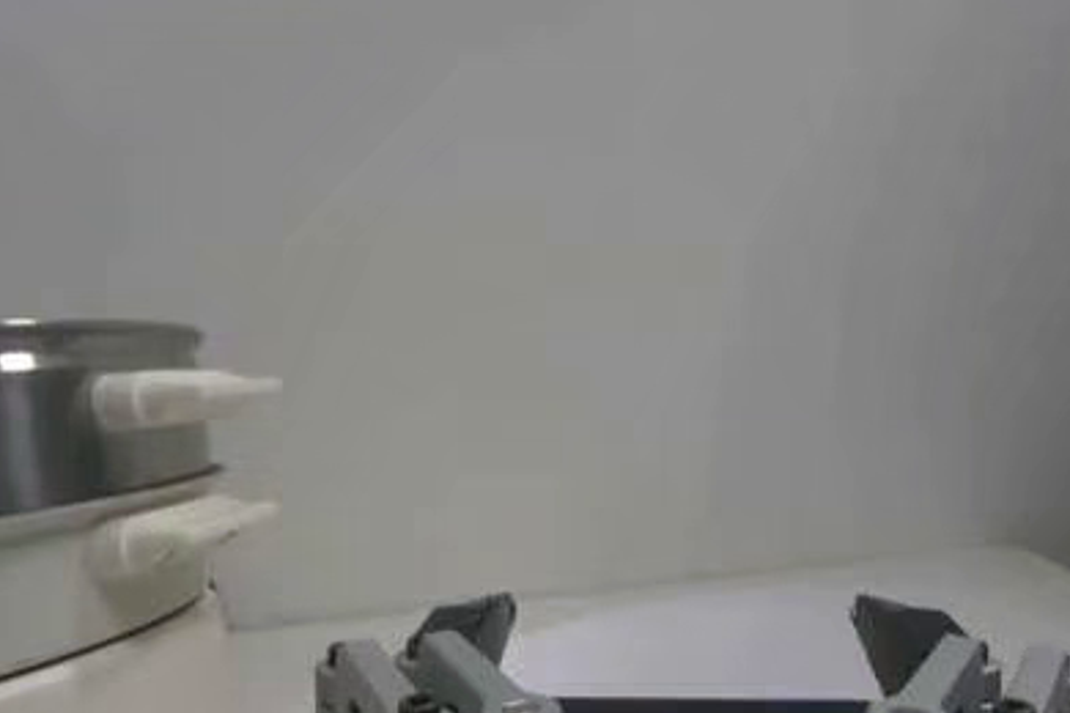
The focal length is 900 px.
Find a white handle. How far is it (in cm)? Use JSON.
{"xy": [144, 399], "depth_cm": 37.3}
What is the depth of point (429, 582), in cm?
72.9
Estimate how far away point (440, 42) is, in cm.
69.4
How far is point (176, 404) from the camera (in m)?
0.384
